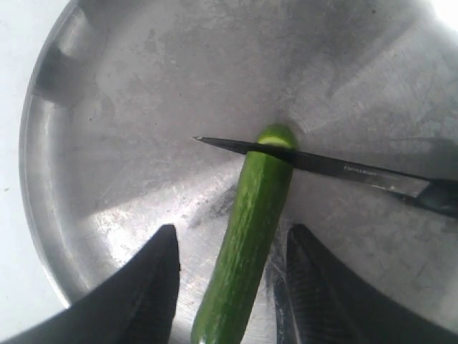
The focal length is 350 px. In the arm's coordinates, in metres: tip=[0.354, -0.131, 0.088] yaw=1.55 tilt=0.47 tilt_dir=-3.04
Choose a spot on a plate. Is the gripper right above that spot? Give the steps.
Plate: at (136, 77)
Going straight down, the gripper lands at: (238, 230)
Offset right in the image ~ -0.056 m
Offset up in the image ~ 0.083 m
Image right, in the arm's axes = (cos(yaw), sin(yaw)) = (cos(1.55), sin(1.55)) = (0.021, 1.000)
Image up, in the arm's axes = (-sin(yaw), cos(yaw)) = (-1.000, 0.021)
Move = offset right * image right + offset up * image up = -0.056 * (0.021, 1.000) + 0.083 * (-1.000, 0.021) = (-0.084, -0.054) m
Goal = tip + move = (0.354, -0.131) + (-0.084, -0.054) = (0.270, -0.185) m
Length of the move = sqrt((-0.084)**2 + (-0.054)**2) = 0.100 m
Lined up (within 0.02 m)? 0.100 >= 0.02, so no
